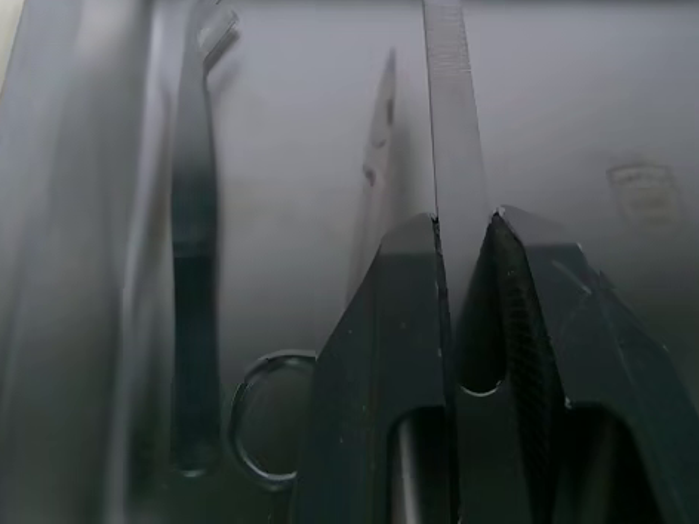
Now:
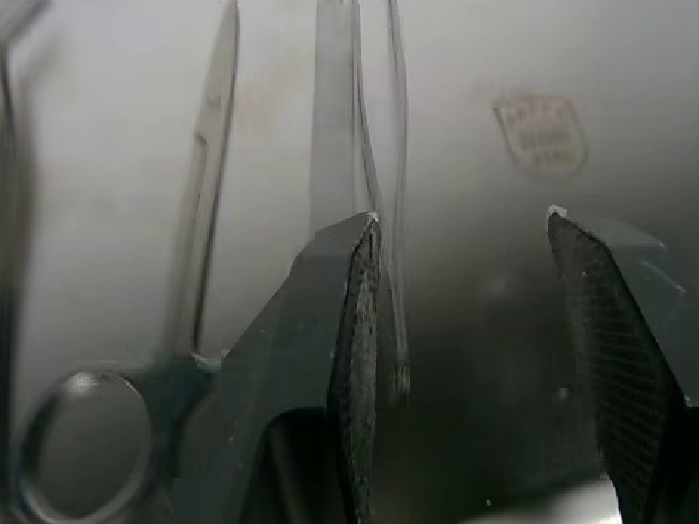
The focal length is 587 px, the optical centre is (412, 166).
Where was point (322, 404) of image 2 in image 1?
on the gripper
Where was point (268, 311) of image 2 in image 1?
on the gripper
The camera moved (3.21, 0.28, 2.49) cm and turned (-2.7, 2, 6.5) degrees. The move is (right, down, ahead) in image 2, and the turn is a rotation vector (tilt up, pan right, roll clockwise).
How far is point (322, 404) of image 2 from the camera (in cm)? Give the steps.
Match in image 1: it moves with the camera, so can't triangulate
Depth by eye ≈ 5.9 cm
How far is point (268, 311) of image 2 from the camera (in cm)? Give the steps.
Match in image 1: it moves with the camera, so can't triangulate
Depth by eye ≈ 7.1 cm
